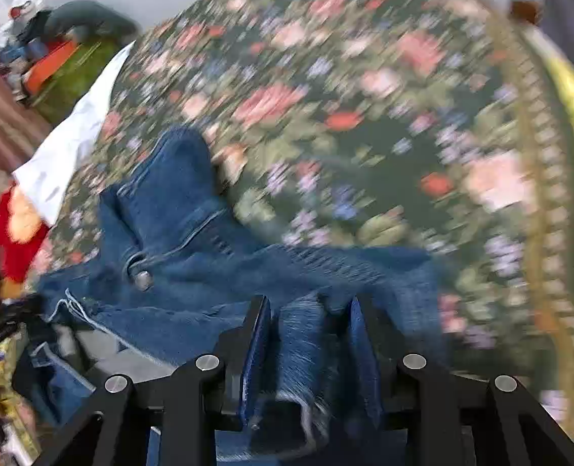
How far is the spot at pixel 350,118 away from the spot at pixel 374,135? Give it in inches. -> 1.1 inches
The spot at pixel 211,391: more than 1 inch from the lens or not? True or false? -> true
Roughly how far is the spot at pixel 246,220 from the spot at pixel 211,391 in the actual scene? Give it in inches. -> 6.4 inches
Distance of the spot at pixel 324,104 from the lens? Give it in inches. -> 10.0 inches
